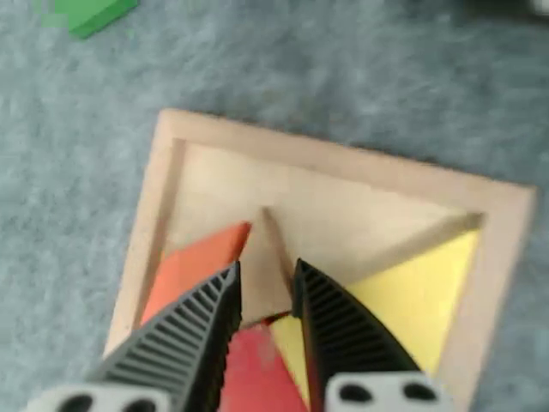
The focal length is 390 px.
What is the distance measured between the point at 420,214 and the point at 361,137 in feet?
0.102

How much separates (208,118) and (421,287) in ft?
0.297

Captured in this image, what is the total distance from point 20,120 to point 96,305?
3.72 inches

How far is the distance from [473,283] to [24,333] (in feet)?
0.647

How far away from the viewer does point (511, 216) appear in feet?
0.354

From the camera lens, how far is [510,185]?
10.7 cm

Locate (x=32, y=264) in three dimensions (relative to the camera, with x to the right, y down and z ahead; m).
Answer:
(-0.113, 0.027, 0.184)

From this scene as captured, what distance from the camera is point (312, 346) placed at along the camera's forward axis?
9.0 centimetres

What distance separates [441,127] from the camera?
12.0cm

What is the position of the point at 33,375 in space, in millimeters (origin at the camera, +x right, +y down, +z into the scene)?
(-116, 82, 187)

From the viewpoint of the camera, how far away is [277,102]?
13.7 cm

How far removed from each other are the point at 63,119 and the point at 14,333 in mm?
108

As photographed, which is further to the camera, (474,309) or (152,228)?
(152,228)

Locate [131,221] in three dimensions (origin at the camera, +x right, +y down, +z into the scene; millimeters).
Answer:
(-58, 6, 161)

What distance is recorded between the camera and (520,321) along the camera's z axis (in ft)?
0.378

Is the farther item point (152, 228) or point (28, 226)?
point (28, 226)

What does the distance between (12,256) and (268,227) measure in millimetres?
135

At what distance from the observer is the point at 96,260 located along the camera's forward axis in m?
0.169

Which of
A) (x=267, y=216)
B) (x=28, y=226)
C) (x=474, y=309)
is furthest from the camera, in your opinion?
(x=28, y=226)

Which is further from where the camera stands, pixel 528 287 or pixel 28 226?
pixel 28 226

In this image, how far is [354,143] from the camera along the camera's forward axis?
129 mm

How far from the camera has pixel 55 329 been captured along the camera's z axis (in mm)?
180

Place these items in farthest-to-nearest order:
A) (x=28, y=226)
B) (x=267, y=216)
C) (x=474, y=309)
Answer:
(x=28, y=226), (x=267, y=216), (x=474, y=309)
